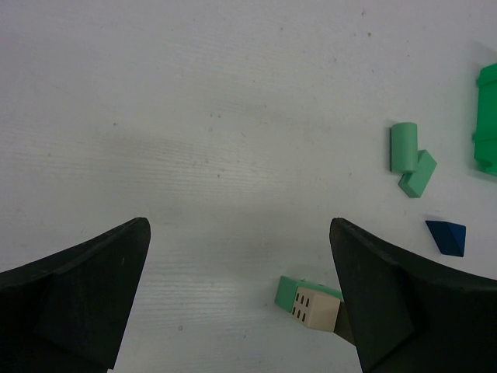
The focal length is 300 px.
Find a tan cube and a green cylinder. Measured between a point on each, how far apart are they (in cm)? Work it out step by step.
Tan cube: at (314, 308), depth ~ 25.6 cm
Green cylinder: at (402, 134), depth ~ 36.7 cm
Difference across the image ~ 21.3 cm
Depth difference = 36.7 - 25.6 = 11.1 cm
Total distance = sqrt(difference across the image**2 + depth difference**2) = sqrt(21.3**2 + 11.1**2) = 24.0 cm
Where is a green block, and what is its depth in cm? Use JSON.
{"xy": [413, 184], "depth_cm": 37.7}
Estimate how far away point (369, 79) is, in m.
0.373
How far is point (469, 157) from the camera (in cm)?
44.8
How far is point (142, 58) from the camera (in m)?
0.265
